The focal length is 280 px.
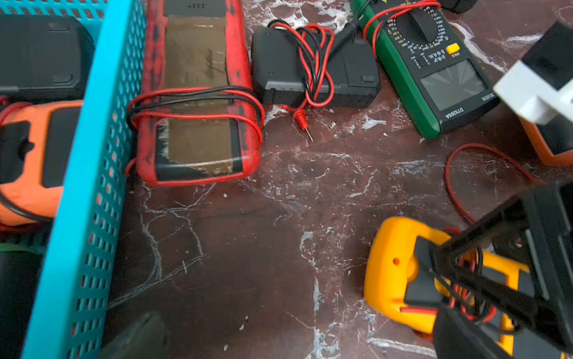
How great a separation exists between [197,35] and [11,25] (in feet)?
0.449

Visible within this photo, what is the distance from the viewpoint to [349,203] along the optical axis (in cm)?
24.6

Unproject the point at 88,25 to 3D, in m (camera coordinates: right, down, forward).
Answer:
(-0.189, -0.138, 0.271)

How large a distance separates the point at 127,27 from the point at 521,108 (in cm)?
23.4

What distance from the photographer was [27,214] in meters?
0.185

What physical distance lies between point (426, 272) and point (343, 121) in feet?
0.469

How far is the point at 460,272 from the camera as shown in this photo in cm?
17.2

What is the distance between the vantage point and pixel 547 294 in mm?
123

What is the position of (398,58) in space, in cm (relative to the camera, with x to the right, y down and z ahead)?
(10.9, -11.0, 26.2)

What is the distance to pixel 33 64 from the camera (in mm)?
221

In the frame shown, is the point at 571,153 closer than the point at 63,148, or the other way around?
the point at 63,148

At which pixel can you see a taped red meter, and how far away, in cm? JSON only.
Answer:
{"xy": [198, 85], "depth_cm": 22.6}

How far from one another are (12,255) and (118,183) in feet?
0.208

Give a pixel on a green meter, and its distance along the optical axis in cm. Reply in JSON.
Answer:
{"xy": [421, 53], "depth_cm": 26.3}

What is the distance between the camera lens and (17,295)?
0.163 m

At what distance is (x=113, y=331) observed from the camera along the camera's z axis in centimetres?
20.8

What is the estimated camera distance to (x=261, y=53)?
0.240m

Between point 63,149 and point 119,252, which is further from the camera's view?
point 119,252

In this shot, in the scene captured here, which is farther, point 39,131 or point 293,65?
point 293,65
